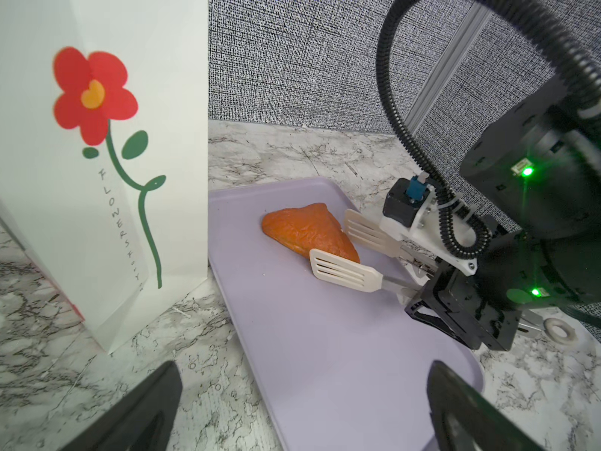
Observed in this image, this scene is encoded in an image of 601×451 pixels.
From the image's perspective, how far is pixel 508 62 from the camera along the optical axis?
58.8 cm

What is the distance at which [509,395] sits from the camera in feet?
1.057

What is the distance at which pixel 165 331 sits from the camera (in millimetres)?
248

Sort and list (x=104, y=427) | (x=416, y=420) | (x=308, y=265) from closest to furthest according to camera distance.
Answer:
(x=104, y=427)
(x=416, y=420)
(x=308, y=265)

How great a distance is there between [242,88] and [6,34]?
0.507 meters

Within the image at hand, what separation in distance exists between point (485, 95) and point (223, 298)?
0.752 meters

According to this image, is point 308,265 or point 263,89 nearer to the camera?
point 308,265

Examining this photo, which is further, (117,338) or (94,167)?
(117,338)

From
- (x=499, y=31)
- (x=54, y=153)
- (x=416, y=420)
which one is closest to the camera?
(x=54, y=153)

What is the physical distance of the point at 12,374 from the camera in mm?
198

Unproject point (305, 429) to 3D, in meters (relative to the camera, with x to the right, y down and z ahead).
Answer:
(0.005, 0.179, 0.232)

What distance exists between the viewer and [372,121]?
737mm

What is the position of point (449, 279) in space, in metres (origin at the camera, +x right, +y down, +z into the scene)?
(0.133, 0.045, 0.223)

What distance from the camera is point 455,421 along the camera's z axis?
7.5 cm

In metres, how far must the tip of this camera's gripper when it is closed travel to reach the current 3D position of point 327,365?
0.205

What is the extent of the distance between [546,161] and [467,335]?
0.505ft

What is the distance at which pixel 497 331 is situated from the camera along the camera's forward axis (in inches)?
7.90

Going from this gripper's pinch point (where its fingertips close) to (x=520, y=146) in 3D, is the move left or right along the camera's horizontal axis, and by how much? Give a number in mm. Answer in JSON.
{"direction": "right", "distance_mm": 118}

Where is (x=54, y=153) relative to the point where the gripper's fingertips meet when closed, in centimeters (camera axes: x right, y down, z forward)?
(-10.3, -8.1, 1.4)

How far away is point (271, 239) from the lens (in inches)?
14.11

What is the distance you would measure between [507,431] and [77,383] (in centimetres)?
28.7

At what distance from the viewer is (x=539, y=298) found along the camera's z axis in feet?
0.573

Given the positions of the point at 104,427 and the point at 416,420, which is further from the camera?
the point at 416,420

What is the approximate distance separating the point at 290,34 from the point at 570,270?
21.73 inches

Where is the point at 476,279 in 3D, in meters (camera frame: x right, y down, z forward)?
(0.148, 0.043, 0.211)

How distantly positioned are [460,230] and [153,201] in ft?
0.784

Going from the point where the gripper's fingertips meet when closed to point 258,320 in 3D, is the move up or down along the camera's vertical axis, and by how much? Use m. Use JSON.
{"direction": "down", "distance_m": 0.047}
